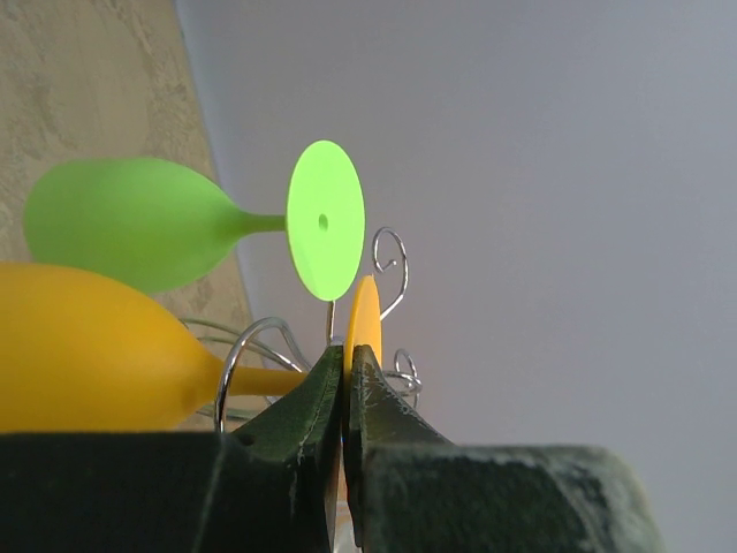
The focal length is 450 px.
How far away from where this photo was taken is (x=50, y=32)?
434 mm

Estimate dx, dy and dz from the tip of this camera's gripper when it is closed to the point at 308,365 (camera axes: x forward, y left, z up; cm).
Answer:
(63.2, 10.7, -12.3)

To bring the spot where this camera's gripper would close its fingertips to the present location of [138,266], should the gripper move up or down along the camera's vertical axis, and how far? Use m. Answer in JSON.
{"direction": "up", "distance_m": 0.032}

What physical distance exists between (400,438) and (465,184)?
594 millimetres

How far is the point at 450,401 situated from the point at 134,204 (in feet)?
2.14

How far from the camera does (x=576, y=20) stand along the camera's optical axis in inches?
20.92

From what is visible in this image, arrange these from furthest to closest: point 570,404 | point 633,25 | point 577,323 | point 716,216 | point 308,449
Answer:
point 570,404
point 577,323
point 716,216
point 633,25
point 308,449

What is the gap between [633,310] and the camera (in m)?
0.64

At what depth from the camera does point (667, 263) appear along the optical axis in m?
0.61

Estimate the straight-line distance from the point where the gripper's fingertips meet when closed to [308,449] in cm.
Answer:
7.9

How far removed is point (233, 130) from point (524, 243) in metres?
0.47

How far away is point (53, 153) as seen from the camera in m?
0.43

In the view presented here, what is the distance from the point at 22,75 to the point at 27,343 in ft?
1.34

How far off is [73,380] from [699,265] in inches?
27.79

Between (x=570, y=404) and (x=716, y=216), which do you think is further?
(x=570, y=404)

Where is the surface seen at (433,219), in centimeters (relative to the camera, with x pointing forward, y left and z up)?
(66.3, -8.7, 9.0)

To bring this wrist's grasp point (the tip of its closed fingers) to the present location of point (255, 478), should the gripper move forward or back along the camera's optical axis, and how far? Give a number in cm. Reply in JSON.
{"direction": "back", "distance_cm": 10.7}

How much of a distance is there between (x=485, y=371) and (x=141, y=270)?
0.60 m

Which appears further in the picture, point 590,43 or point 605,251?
point 605,251

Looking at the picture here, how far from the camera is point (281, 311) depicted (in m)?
0.78

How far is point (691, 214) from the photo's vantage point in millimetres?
577

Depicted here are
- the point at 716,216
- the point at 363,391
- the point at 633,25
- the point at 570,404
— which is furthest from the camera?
the point at 570,404

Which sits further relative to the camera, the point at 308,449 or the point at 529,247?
the point at 529,247

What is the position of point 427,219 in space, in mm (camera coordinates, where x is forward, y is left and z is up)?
(665, -79, 90)

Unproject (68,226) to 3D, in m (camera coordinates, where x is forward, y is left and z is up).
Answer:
(0.229, 0.158, 0.028)

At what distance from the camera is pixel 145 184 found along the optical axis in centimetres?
22.4

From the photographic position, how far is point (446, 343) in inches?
28.85
